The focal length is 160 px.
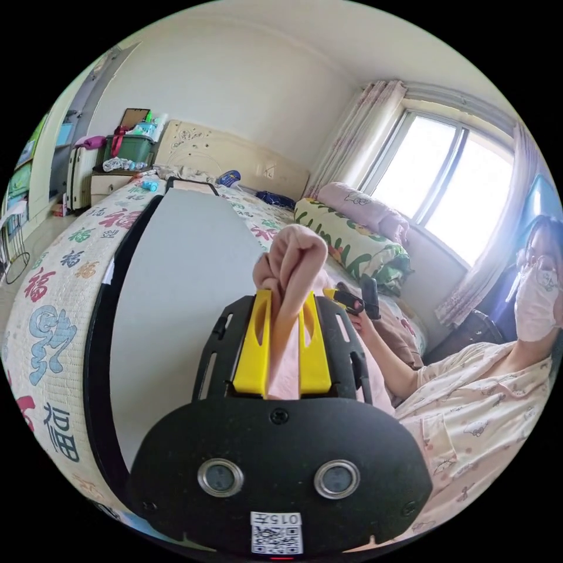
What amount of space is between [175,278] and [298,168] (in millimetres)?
2460

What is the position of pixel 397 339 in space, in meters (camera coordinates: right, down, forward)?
(0.417, 0.192, 0.503)

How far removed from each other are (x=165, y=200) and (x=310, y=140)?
2185mm

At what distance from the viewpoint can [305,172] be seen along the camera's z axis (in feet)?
6.97

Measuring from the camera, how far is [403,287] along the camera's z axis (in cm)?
118.6

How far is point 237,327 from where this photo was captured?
0.283ft

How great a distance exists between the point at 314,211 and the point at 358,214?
0.36 metres

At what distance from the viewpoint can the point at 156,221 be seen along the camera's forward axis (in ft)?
1.62

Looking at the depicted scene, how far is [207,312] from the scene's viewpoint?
325 mm

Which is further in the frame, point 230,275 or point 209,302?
point 230,275

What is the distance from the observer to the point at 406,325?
75.5 centimetres

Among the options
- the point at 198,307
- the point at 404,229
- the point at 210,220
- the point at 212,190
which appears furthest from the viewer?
the point at 212,190

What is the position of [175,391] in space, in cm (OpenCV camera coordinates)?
(-16.2, 15.4, 18.3)

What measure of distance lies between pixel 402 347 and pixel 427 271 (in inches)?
39.15

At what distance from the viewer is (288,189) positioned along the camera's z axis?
2.18 metres

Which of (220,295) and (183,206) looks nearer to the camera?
(220,295)

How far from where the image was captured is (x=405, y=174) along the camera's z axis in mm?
1305

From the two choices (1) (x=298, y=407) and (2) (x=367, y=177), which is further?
(2) (x=367, y=177)

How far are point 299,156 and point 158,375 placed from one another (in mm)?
2687

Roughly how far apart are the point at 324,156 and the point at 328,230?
160.2 cm

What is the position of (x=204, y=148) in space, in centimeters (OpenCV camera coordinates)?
(-91.9, -159.2, 135.5)

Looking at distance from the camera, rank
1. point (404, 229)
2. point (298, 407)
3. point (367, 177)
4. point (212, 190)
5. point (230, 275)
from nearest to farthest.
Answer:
point (298, 407), point (230, 275), point (404, 229), point (212, 190), point (367, 177)

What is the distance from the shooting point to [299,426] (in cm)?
4.3
